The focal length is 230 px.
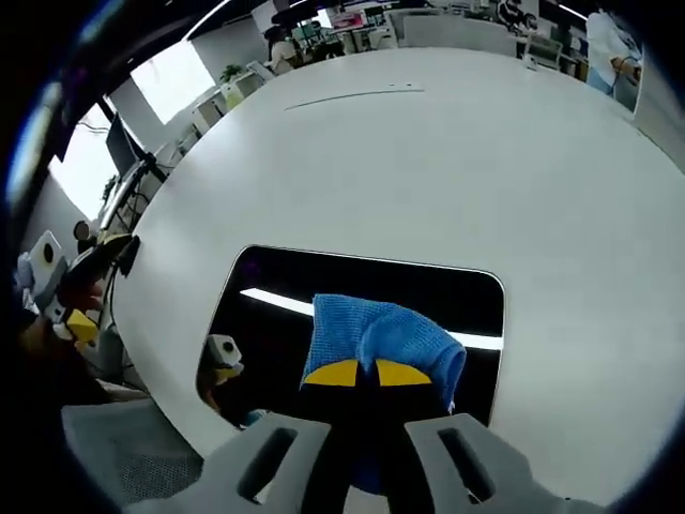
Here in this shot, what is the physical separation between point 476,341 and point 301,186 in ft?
0.73

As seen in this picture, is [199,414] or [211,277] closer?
[199,414]

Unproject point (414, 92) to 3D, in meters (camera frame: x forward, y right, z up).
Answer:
(0.305, 0.106, 0.296)

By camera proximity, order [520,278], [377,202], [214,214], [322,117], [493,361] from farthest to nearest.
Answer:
[322,117], [214,214], [377,202], [520,278], [493,361]

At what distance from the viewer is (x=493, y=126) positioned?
0.22 m

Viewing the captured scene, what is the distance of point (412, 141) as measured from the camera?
229 millimetres

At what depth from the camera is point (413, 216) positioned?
178 mm

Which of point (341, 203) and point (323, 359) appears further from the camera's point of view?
point (341, 203)

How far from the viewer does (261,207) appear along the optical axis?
24.0 centimetres

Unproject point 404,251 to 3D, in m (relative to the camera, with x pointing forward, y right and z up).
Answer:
(0.165, 0.037, 0.007)

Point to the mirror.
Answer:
[353,283]

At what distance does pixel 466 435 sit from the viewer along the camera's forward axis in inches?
1.86

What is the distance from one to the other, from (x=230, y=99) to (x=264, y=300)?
4.20 meters

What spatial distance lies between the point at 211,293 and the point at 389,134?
27.6 cm

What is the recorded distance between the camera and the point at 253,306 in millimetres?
174

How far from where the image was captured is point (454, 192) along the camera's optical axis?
0.590 ft

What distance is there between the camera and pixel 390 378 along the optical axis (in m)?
0.09

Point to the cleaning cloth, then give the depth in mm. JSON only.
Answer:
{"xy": [380, 332], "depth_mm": 111}

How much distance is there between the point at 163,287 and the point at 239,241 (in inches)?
6.39
